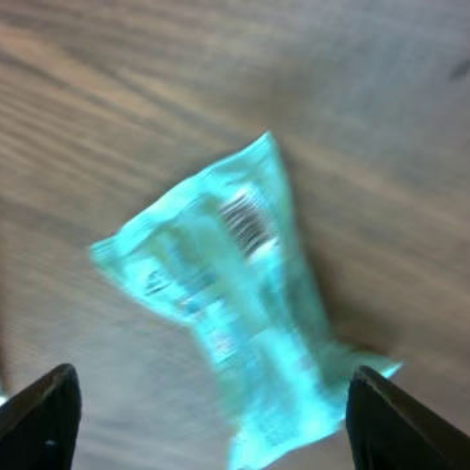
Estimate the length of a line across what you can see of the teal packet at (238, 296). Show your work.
Actual span ≈ 12.4 cm
Opposite edges: (176, 186), (320, 438)
Apparent span = √((320 - 176)² + (438 - 186)²) = 290 px
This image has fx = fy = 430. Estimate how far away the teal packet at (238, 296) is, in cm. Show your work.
Distance = focal length × actual span / apparent span = 430 × 12.4 / 290 = 18.4 cm
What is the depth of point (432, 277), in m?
0.179
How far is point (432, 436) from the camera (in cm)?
6.2
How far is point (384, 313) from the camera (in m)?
0.186
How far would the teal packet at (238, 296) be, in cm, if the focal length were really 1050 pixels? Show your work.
Distance = focal length × actual span / apparent span = 1050 × 12.4 / 290 = 44.9 cm
